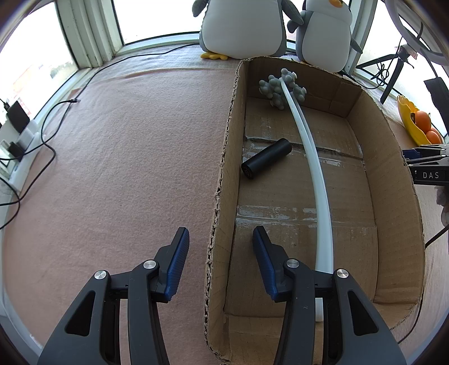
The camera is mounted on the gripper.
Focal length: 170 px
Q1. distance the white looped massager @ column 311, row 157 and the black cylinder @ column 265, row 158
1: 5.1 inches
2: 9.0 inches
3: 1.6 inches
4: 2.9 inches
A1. 3

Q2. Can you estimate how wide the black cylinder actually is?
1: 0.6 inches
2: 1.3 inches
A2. 1

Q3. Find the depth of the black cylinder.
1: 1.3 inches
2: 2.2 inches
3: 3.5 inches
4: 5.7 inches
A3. 4

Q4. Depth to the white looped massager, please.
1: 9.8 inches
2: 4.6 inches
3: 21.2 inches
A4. 2

